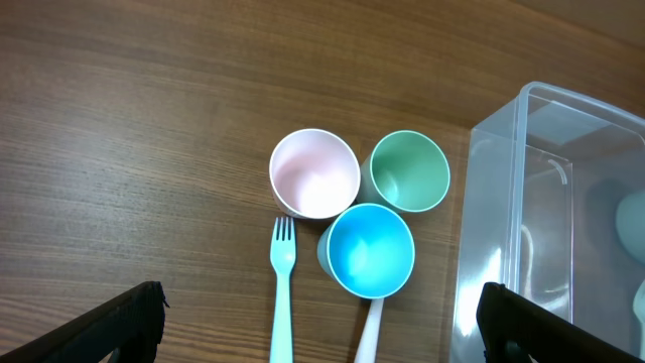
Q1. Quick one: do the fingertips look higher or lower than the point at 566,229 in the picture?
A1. lower

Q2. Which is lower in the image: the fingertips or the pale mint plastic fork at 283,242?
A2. the fingertips

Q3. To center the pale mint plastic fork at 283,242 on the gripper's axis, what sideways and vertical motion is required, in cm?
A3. 4.0 left; 12.6 down

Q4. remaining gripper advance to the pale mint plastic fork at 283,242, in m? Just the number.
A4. 0.198

